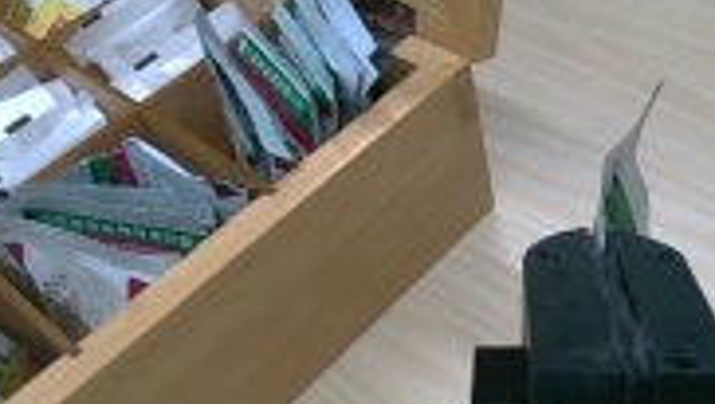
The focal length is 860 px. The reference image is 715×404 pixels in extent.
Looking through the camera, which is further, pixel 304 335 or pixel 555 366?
pixel 304 335

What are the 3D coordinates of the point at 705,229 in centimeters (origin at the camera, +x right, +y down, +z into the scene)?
(13.3, 1.0, 31.0)

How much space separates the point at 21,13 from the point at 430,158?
0.207 metres

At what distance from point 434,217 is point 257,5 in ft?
0.367

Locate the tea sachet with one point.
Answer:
(626, 182)

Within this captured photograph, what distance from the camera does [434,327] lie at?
310mm

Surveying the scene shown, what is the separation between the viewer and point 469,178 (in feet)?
1.053

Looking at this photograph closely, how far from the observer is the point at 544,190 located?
34.3 cm

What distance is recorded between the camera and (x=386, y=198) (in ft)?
0.958

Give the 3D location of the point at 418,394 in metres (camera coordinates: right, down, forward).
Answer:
(0.021, 0.066, 0.293)

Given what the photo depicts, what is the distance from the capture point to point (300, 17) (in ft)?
1.019

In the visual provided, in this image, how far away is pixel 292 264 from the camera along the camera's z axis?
0.272 metres

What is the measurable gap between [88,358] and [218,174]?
0.072 m

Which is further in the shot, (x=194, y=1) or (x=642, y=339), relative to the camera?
(x=194, y=1)

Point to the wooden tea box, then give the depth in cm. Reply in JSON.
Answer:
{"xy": [178, 378], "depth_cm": 25.9}

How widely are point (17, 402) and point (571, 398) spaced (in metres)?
0.194

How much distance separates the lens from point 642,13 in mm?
407

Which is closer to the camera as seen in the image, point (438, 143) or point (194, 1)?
point (438, 143)

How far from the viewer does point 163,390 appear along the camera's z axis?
0.256 meters
